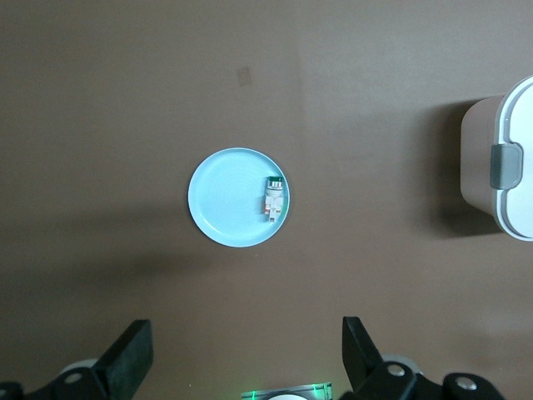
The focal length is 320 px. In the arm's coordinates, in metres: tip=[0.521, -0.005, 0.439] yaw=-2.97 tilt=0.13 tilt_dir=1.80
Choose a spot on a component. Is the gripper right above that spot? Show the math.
Component: at (274, 200)
Going straight down, the gripper lands at: (261, 185)
Offset right in the image ≈ 0.023 m
Offset up in the image ≈ -0.022 m
Image right, in the arm's axes = (cos(yaw), sin(yaw)) = (cos(-2.97), sin(-2.97)) = (-0.985, -0.171)
Image up, in the arm's axes = (-sin(yaw), cos(yaw)) = (0.171, -0.985)
Move = offset right × image right + offset up × image up = 0.023 × (-0.985, -0.171) + (-0.022) × (0.171, -0.985) = (-0.026, 0.018) m
Target = tip + move = (0.521, -0.005) + (-0.026, 0.018) = (0.495, 0.013) m
Distance to move = √((-0.026)² + 0.018²) = 0.032 m
Lined up (within 0.02 m)? 0.032 ≥ 0.02, so no
